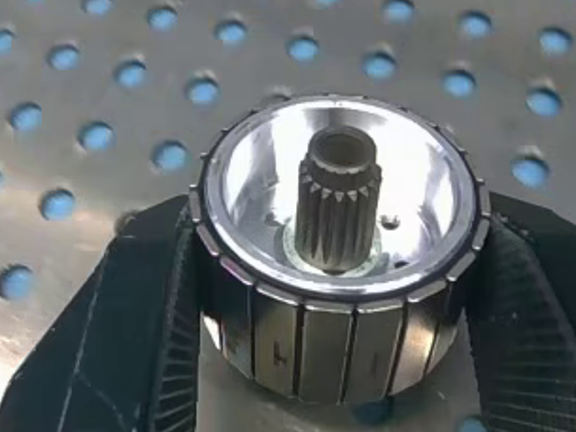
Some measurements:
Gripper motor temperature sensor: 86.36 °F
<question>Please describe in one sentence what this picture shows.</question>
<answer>A round metal part with a splined central shaft and a ring of flat metallic segments around its outside is held between two dark gripper fingers above a perforated metal surface.</answer>
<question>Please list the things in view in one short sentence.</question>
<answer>In view are a round metal part with a toothed central shaft, two dark gripper fingers, and a metal surface with round holes.</answer>
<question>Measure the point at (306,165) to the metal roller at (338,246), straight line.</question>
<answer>Somewhere around 11 mm.</answer>
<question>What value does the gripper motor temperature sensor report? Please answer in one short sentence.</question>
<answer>The gripper motor temperature sensor reports 86.36 °F.</answer>
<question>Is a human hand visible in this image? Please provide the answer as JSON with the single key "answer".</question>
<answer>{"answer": "no"}</answer>
